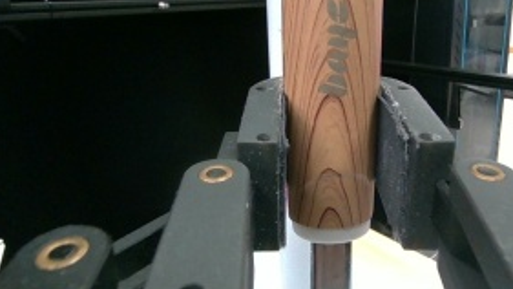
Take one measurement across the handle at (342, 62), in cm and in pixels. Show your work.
Physical size ≈ 2.2 cm
Edges: (285, 62), (378, 62)
Apparent size = 378 − 285 = 93 px
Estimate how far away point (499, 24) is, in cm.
174.3
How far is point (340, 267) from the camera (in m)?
0.097
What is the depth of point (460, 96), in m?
1.565
